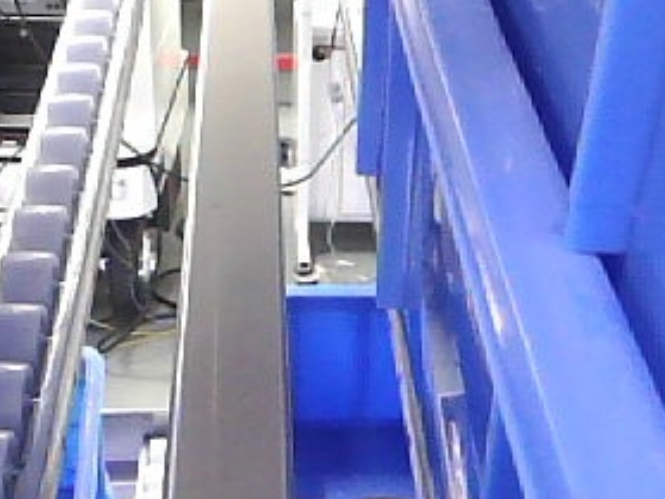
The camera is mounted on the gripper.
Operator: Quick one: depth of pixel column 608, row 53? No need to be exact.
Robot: 17 centimeters
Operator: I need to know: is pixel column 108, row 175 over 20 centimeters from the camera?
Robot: yes
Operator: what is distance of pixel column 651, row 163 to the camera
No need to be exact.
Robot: 18 centimeters
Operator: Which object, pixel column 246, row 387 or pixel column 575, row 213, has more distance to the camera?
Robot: pixel column 246, row 387
